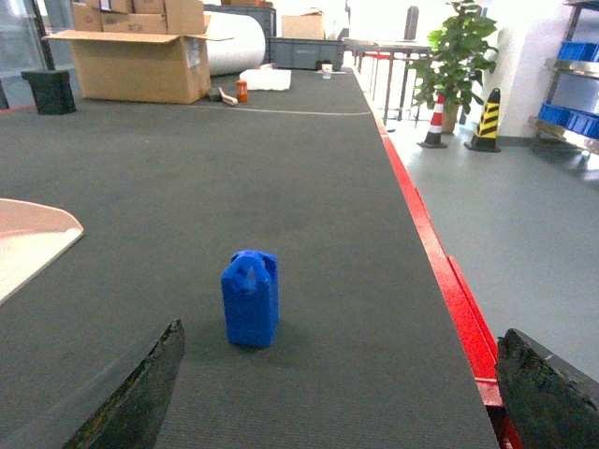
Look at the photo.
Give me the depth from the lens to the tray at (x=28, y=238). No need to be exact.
~0.53 metres.

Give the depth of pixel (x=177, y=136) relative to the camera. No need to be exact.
~1.07 metres.

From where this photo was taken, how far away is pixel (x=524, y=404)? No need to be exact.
~0.10 metres.

